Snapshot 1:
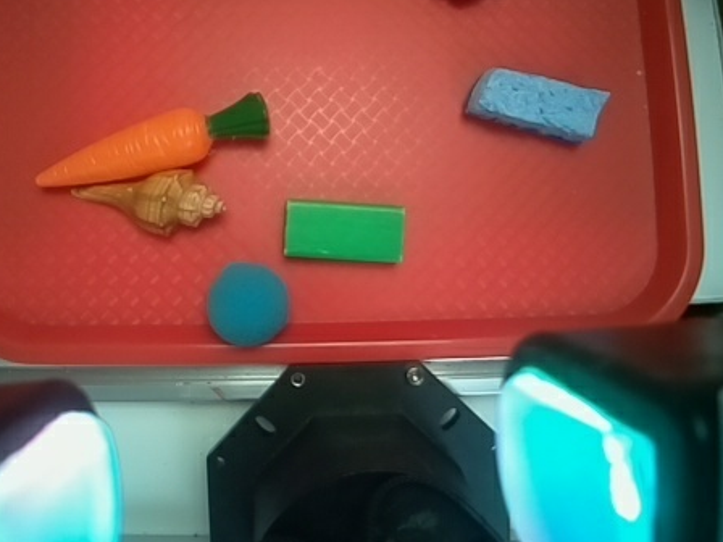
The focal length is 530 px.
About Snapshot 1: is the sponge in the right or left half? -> Right
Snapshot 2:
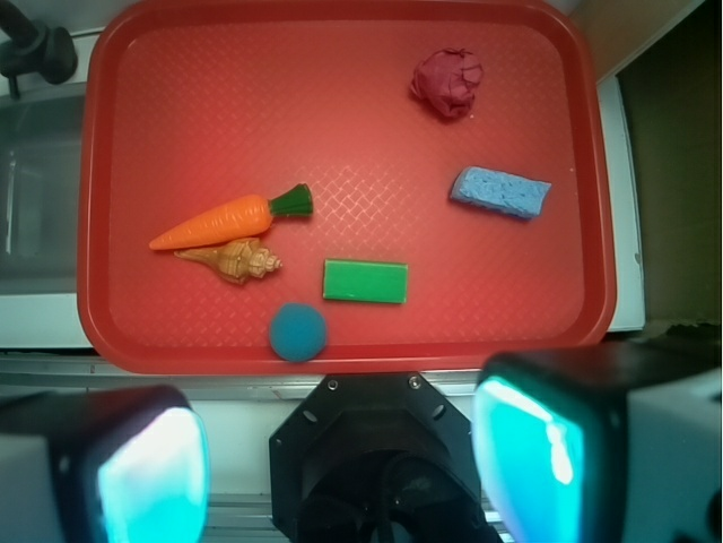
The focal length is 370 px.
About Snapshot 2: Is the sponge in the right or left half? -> Right
